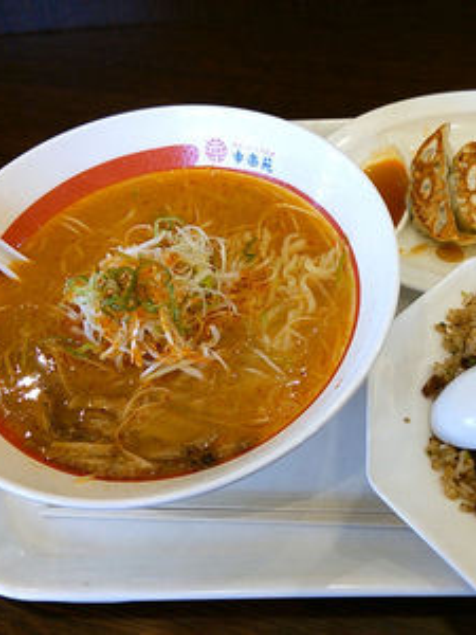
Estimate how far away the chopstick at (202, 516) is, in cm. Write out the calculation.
Endpoints: (42, 509), (401, 520)
Actual span ≈ 16.7 cm
Span in the image = √((401 − 42)² + (520 − 509)²) = 359 px
Focal length ≈ 730 px
Distance = focal length × actual span / span in the image = 730 × 16.7 / 359 = 34.0 cm
